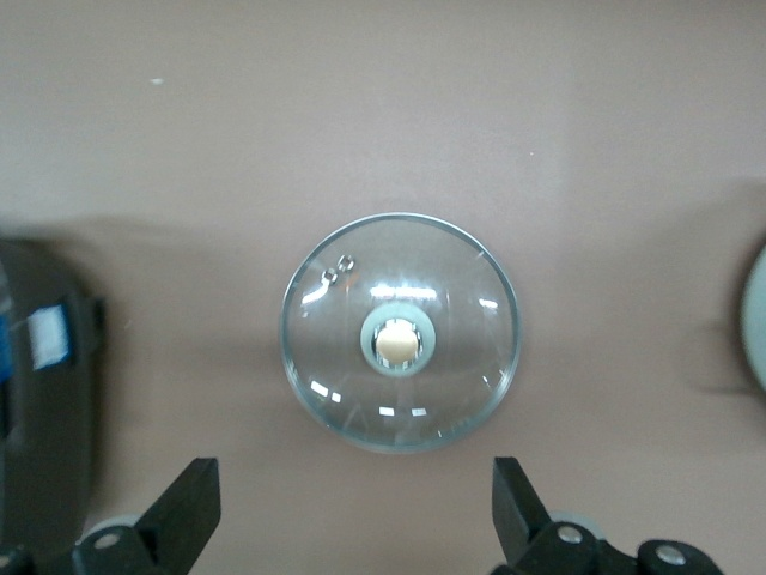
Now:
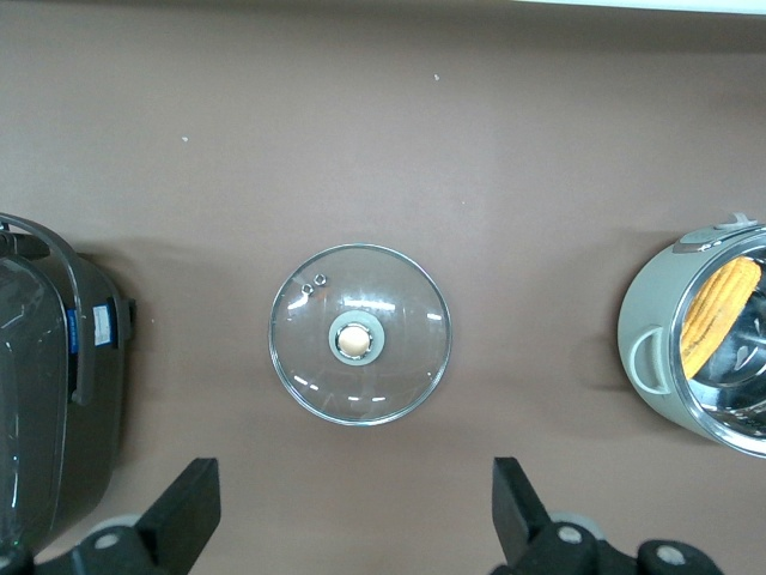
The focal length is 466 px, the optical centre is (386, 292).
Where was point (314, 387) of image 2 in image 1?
[341, 403]
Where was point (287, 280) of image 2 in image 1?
[302, 265]
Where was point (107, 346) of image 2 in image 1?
[62, 362]
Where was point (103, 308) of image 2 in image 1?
[53, 312]
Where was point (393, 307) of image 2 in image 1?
[444, 295]
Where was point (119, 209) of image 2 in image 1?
[75, 178]
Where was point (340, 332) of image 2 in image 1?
[378, 332]
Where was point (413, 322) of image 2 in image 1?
[471, 314]
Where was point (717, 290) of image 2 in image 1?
out of view
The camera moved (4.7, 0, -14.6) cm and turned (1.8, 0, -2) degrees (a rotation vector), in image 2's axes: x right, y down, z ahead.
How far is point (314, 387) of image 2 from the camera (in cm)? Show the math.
In image 1: (341, 403)
Lens distortion: small
Corrected for the turn = (341, 403) rotated by (-1.8, 0, 2) degrees = (337, 417)
Parallax in y = 417 - 387 = 30 px
Pixels from centre = 417 - 292 = 125 px
Depth = (focal length · move down - pixels from centre · move ahead) / parallax = (466 · 0 - 125 · (-14.6)) / 30 = (0 - (-1825)) / 30 = 1825 / 30 = 60.8 cm
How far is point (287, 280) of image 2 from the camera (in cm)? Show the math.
In image 1: (302, 265)
Lens distortion: small
Corrected for the turn = (302, 265) rotated by (-1.8, 0, 2) degrees = (303, 277)
Parallax in x = 303 - 287 = 16 px
Pixels from centre = 303 - 386 = -83 px
Depth = (focal length · move right - pixels from centre · move ahead) / parallax = (466 · 4.7 - (-83) · (-14.6)) / 16 = (2190.2 - 1211.8) / 16 = 978.4 / 16 = 61.1 cm
